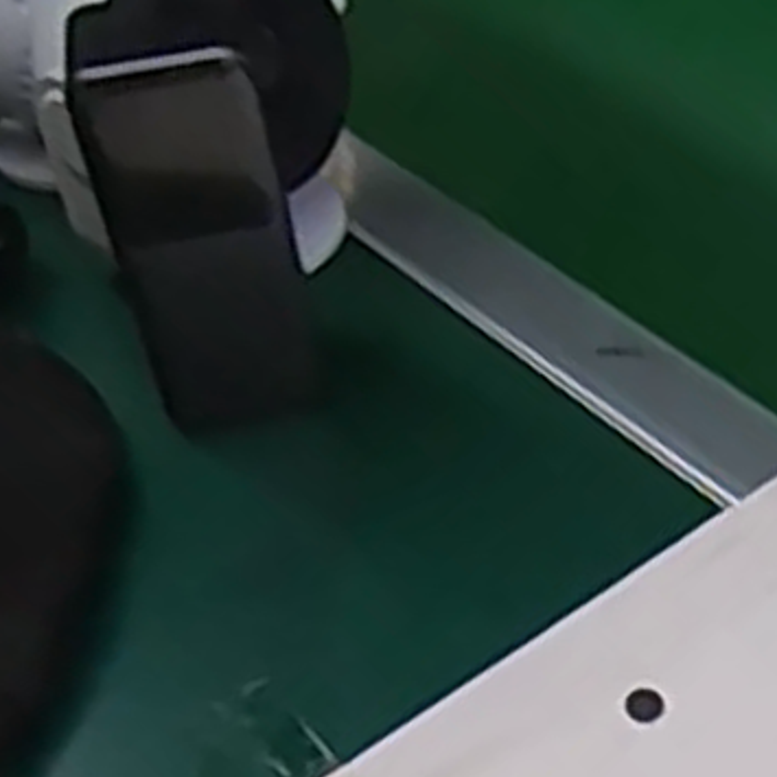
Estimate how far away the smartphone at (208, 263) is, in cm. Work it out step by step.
Edge pixels: (141, 58), (250, 424)
Physical size across the view ≈ 11.8 cm
Size in pixels = √((250 − 141)² + (424 − 58)²) = 382 px
Focal length ≈ 1570 px
Distance = focal length × physical size / size in pixels = 1570 × 11.8 / 382 = 48.5 cm
